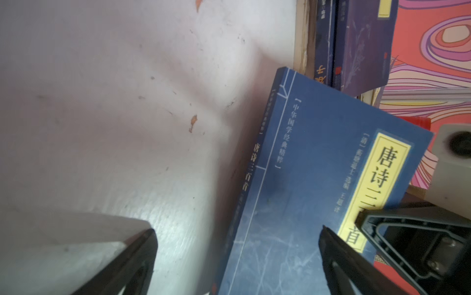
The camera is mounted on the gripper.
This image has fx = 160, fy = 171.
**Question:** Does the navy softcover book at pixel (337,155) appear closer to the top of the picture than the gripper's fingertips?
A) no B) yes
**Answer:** B

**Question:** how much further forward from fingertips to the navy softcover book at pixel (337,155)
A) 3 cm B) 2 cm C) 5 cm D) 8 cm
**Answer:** C

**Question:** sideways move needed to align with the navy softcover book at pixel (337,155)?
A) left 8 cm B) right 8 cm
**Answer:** B

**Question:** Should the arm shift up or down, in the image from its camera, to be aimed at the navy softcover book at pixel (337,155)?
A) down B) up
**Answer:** B

